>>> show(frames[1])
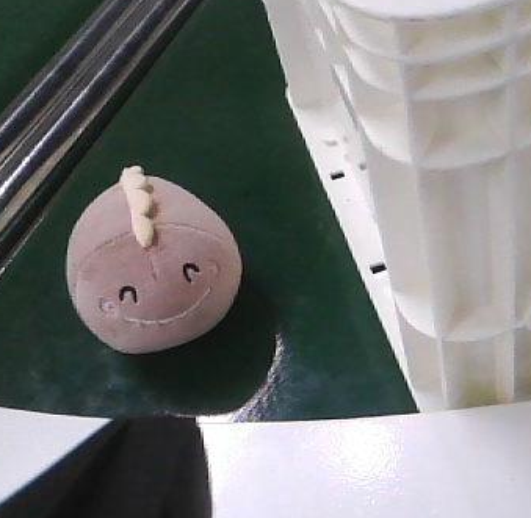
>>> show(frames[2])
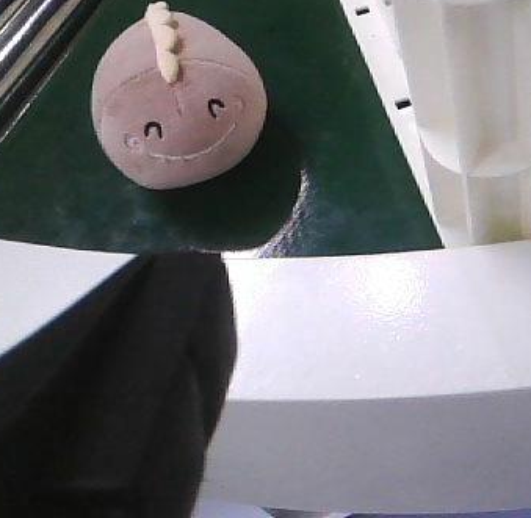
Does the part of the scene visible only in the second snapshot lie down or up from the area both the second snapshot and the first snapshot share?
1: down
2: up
1
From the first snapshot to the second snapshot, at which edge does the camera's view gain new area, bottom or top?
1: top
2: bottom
2
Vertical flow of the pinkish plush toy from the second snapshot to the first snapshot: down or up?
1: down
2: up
1
